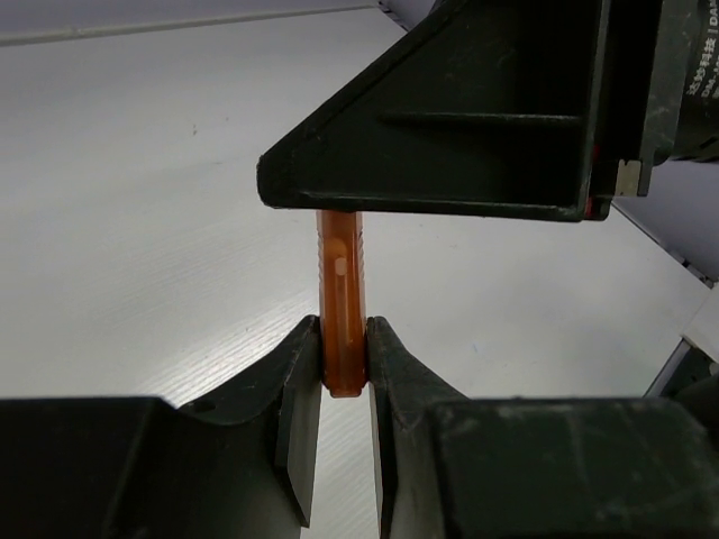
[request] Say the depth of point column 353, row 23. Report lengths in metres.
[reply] 0.714m
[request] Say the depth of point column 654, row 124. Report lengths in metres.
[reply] 0.107m
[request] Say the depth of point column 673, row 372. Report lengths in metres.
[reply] 0.467m
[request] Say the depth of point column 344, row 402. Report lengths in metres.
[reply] 0.339m
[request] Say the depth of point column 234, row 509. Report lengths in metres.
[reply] 0.047m
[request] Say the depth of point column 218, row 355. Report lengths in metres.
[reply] 0.343m
